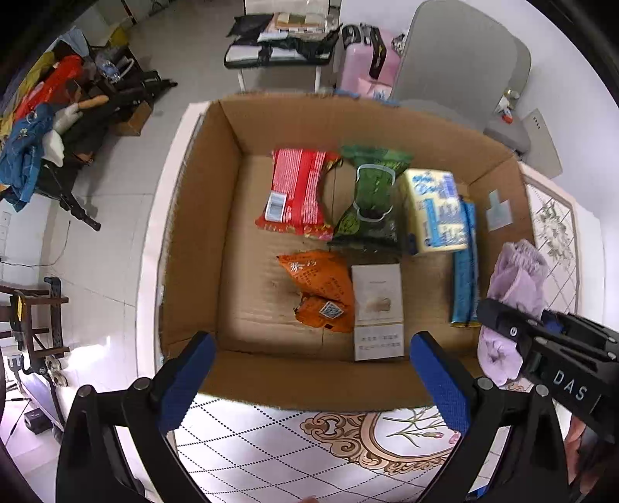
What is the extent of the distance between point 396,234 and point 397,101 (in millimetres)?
694

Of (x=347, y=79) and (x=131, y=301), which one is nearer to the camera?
(x=347, y=79)

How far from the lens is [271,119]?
0.685 feet

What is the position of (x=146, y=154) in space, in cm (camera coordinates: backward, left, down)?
(-105.4, 99.2, -66.3)

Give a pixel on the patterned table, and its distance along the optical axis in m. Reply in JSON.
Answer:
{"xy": [279, 444], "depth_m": 0.249}

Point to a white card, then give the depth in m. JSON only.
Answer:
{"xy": [377, 309], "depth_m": 0.248}

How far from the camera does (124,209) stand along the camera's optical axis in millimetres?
1016

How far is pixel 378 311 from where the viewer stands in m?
0.248

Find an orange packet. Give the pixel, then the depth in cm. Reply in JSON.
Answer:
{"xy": [320, 290], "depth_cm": 21.2}

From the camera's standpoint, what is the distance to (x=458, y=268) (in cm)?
24.8

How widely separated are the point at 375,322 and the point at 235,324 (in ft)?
0.508

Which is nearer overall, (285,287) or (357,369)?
(357,369)

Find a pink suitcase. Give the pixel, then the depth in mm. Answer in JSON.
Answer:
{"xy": [363, 65], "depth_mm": 671}

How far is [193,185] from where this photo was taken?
179 millimetres

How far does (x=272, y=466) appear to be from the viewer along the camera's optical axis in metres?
0.243

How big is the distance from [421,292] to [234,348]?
0.755 feet

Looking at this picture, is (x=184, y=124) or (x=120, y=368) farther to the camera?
(x=120, y=368)

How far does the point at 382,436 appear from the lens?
252 millimetres

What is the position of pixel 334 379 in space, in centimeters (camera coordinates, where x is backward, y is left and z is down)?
(-19.4, -2.0, 10.3)

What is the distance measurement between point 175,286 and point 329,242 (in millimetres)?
162

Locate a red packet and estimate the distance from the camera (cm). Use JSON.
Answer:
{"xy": [298, 193], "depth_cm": 24.0}

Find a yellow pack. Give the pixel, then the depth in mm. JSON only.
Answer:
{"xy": [433, 211], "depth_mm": 224}

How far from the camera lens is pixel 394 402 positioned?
14.9 cm
